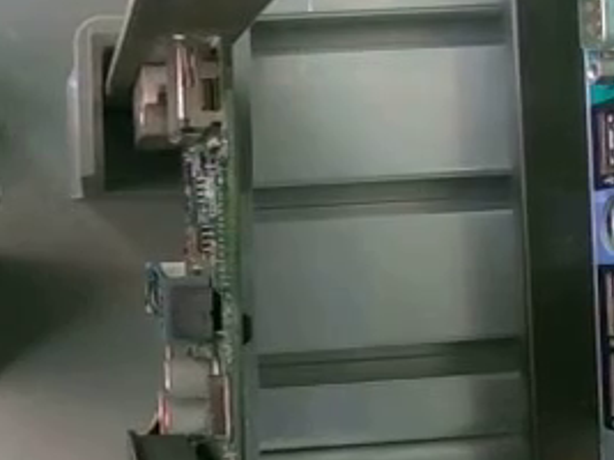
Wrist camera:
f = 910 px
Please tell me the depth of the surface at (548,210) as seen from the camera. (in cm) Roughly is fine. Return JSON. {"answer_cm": 21}
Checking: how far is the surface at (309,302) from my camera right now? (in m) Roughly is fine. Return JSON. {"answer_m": 0.22}
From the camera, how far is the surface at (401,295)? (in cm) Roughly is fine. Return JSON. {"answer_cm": 22}
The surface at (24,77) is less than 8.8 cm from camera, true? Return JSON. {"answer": false}
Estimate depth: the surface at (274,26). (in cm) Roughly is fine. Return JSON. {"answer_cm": 22}
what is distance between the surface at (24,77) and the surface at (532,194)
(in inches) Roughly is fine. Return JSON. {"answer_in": 5}
